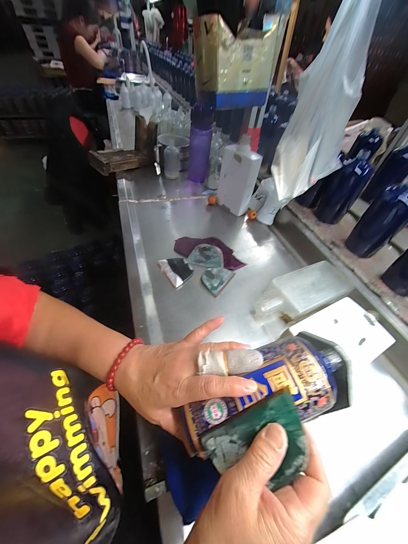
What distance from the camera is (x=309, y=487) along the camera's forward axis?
15.9cm

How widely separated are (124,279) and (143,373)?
0.870 metres

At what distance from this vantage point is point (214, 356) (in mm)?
223

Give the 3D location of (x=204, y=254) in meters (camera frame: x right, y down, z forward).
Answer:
(0.001, -0.042, 0.499)

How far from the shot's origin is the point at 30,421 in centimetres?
17.3

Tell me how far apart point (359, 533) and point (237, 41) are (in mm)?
779

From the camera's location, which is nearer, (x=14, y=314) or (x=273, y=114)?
(x=14, y=314)

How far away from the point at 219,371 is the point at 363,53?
0.521 metres

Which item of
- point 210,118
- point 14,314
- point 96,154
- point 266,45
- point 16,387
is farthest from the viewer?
point 96,154

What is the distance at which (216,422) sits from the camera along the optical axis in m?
0.204

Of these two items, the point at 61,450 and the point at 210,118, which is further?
the point at 210,118

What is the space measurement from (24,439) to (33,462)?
18 millimetres

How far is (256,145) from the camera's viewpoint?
2.029 ft

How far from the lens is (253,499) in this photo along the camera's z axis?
5.96 inches

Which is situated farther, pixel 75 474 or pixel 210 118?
pixel 210 118

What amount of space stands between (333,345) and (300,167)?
1.110ft

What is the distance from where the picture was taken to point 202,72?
0.501 m

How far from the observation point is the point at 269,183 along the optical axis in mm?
624

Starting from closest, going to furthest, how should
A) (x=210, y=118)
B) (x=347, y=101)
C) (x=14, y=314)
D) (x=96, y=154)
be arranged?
(x=14, y=314) < (x=347, y=101) < (x=210, y=118) < (x=96, y=154)

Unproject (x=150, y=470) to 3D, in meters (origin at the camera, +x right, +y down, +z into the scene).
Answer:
(-0.063, 0.233, 0.242)

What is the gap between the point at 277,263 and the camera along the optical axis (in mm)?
532

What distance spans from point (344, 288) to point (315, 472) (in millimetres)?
368

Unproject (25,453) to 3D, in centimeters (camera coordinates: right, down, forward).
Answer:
(-13.7, 14.0, 15.8)
